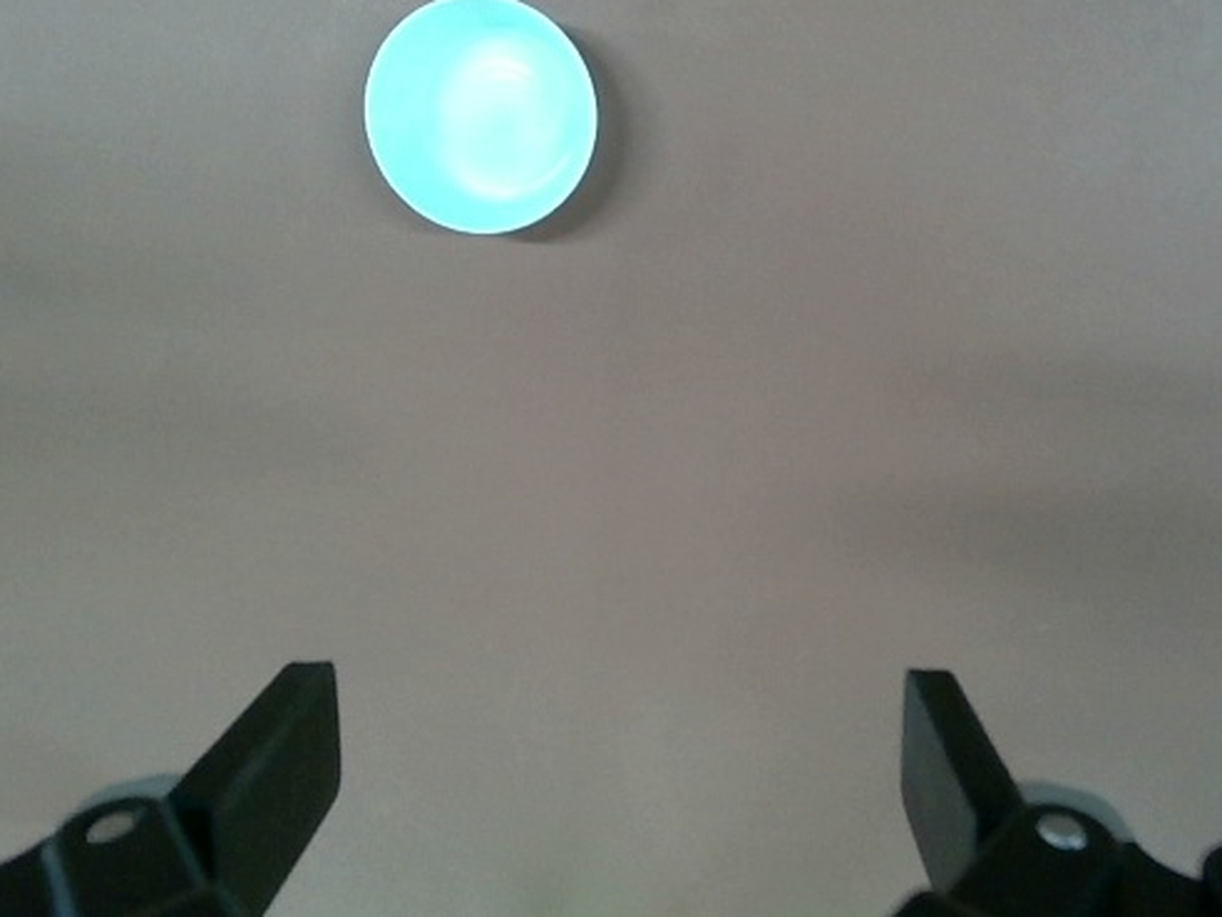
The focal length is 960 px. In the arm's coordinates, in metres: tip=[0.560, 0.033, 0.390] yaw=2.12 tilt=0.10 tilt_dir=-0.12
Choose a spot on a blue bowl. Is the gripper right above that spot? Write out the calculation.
Blue bowl: pixel (480, 113)
Spot straight below the gripper: (711, 311)
Offset right in the image ≈ -0.125 m
Offset up in the image ≈ 0.112 m
Image right, in the arm's axes = (cos(yaw), sin(yaw)) = (cos(2.12), sin(2.12)) = (-0.522, 0.853)
Image up, in the arm's axes = (-sin(yaw), cos(yaw)) = (-0.853, -0.522)
Move = offset right * image right + offset up * image up = -0.125 * (-0.522, 0.853) + 0.112 * (-0.853, -0.522) = (-0.030, -0.165) m
Target = tip + move = (0.560, 0.033) + (-0.030, -0.165) = (0.530, -0.132) m
Length of the move = sqrt((-0.030)^2 + (-0.165)^2) = 0.168 m
Lined up (within 0.02 m)? 0.168 >= 0.02, so no
